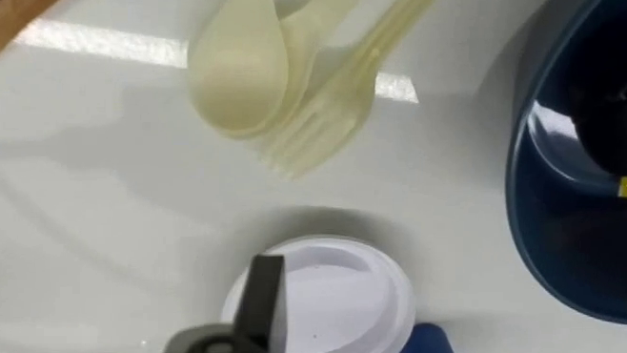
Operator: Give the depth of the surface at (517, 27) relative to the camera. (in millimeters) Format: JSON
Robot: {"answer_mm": 282}
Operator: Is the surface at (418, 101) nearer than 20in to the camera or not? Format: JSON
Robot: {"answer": true}
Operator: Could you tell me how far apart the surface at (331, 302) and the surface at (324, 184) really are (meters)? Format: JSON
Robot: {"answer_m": 0.066}
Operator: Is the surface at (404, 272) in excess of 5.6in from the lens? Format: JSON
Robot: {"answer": true}
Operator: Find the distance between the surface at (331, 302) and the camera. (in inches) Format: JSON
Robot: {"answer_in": 13.4}
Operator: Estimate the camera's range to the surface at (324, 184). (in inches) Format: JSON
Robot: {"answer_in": 12.1}
